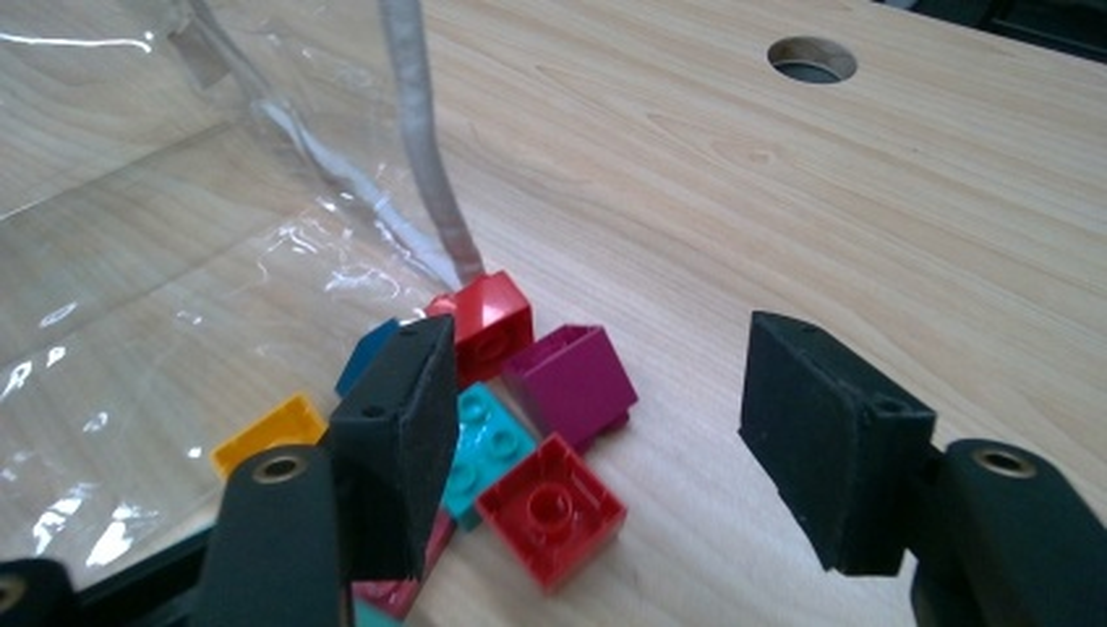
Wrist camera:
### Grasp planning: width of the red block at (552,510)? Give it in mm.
About 30 mm across.

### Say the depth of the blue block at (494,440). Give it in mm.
Close to 171 mm.

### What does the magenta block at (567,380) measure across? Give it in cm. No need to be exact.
The magenta block at (567,380): about 3 cm.

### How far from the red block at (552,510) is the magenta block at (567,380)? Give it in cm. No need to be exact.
4 cm or so.

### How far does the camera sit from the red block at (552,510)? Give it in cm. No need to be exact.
Somewhere near 16 cm.

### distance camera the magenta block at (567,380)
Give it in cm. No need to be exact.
I'd estimate 18 cm.

